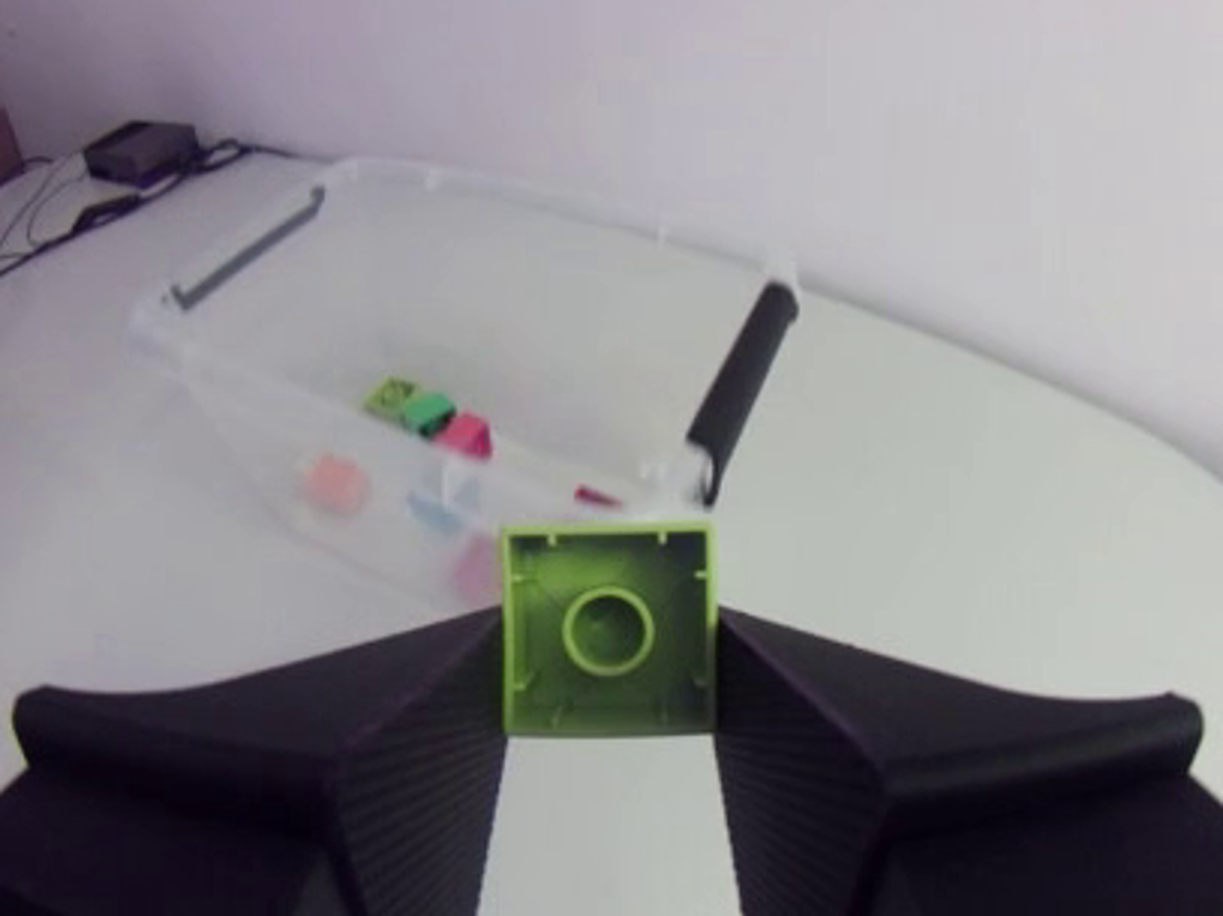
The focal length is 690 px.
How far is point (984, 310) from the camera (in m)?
0.531
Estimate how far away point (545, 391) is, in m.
0.461
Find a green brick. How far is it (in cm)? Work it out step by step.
Position in the image: (608, 581)
Edge pixels: (609, 527), (609, 734)
Apparent size = 734 - 527 = 207 px
Actual size ≈ 3.1 cm
Depth = focal length * actual size / apparent size = 690 * 3.1 / 207 = 10.3 cm
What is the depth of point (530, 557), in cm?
10.1
